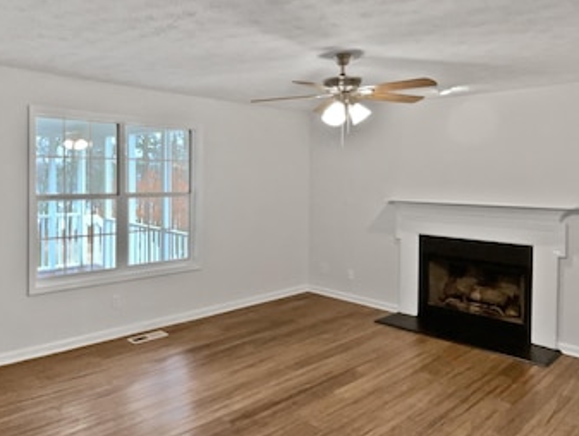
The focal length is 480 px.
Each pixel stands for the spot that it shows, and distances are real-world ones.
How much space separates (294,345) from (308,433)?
1.53 m

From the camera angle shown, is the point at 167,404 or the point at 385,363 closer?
the point at 167,404

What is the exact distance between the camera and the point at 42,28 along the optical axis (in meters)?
2.63

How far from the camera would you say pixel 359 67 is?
3856mm

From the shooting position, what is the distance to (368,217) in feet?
19.7

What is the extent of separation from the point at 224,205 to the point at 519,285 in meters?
2.99

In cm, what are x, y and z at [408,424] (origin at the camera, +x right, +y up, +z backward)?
(70, -128, -314)

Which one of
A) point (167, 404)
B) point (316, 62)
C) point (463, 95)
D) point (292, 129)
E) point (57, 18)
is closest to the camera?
point (57, 18)

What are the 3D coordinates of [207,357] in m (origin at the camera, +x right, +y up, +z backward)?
(-0.71, -1.19, -3.99)

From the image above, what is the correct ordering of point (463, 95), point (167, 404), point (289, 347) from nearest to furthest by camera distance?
point (167, 404), point (289, 347), point (463, 95)

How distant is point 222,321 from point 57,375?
6.44ft

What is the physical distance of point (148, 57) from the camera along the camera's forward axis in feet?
11.1

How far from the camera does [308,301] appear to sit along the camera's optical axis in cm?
608

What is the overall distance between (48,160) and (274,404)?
266 cm

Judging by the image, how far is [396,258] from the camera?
5.80 metres

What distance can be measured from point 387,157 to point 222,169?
6.17ft

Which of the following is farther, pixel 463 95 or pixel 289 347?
pixel 463 95

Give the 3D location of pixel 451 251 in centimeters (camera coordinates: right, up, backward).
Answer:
(159, -36, -540)

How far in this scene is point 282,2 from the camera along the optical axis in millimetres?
2444

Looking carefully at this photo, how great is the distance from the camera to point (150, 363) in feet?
12.4

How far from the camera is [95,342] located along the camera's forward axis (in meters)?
4.12

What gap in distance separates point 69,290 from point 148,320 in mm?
943

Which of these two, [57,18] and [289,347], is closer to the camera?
[57,18]
